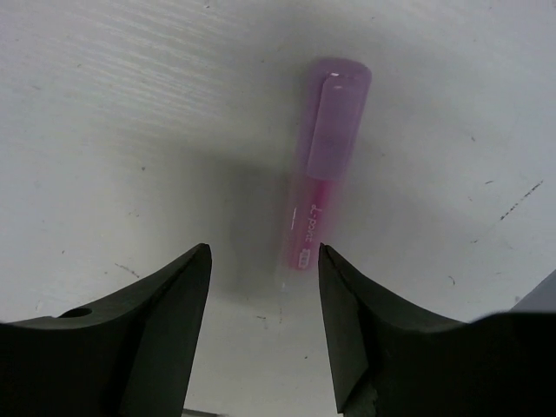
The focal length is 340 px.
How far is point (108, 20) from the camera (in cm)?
12.2
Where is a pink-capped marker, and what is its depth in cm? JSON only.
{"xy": [339, 82], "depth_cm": 12.2}
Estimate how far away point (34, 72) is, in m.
0.132
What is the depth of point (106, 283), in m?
0.197
